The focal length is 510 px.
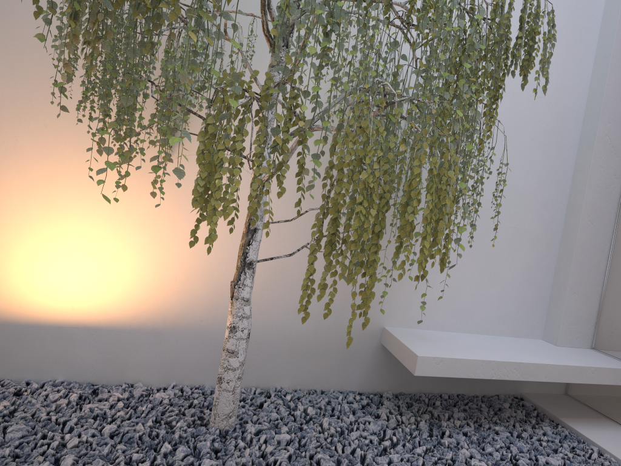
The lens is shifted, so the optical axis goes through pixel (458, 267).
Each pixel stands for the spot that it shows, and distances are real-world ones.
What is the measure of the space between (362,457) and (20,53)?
2452 millimetres

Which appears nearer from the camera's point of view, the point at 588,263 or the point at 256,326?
the point at 256,326

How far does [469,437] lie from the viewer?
2.69m

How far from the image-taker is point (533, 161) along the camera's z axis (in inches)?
135

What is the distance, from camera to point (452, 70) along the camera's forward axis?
2.00 meters

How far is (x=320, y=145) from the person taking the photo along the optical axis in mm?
2900

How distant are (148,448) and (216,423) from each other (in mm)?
304

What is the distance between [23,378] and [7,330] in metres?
0.25

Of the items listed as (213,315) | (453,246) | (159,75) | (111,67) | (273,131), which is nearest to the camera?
(273,131)

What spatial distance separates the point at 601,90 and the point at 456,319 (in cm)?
179

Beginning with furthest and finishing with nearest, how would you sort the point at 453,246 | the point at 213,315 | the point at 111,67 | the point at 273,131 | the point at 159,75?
the point at 453,246, the point at 213,315, the point at 159,75, the point at 111,67, the point at 273,131

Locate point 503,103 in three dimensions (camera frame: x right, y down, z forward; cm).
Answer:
(30, -106, 330)

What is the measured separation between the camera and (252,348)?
288cm

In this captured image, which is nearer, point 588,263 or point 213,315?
point 213,315

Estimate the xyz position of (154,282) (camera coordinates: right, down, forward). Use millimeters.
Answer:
(-1563, 78, 2662)

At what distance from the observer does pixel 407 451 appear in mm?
2407

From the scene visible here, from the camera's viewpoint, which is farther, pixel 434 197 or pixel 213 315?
pixel 213 315

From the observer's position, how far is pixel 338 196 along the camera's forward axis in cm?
148

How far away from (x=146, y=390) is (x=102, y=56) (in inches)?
62.9

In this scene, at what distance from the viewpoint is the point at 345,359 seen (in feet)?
10.1

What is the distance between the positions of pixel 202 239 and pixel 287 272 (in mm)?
469

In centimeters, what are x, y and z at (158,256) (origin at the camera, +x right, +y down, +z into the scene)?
(-154, -6, 266)

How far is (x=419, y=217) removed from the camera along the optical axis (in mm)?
3168
